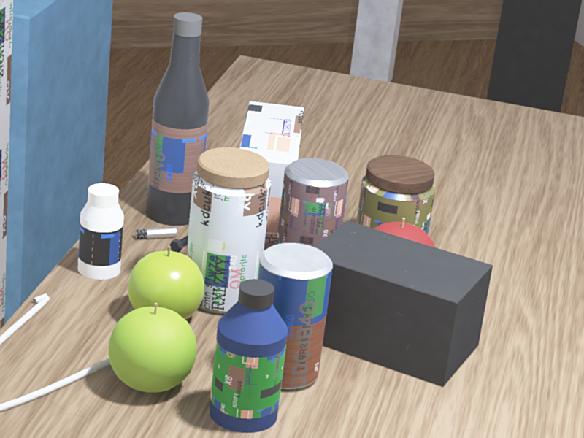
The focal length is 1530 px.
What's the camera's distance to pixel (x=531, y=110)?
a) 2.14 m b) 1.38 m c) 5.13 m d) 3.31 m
a) 2.14 m

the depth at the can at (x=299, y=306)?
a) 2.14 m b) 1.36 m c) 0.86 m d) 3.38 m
b) 1.36 m

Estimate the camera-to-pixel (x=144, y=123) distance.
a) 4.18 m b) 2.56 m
a) 4.18 m

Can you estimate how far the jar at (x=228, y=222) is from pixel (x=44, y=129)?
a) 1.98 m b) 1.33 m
b) 1.33 m

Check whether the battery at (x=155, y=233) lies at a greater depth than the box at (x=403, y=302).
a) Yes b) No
a) Yes

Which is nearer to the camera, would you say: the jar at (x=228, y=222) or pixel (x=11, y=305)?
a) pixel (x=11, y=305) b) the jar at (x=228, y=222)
b) the jar at (x=228, y=222)

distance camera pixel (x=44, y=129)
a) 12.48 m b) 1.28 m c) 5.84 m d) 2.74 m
d) 2.74 m

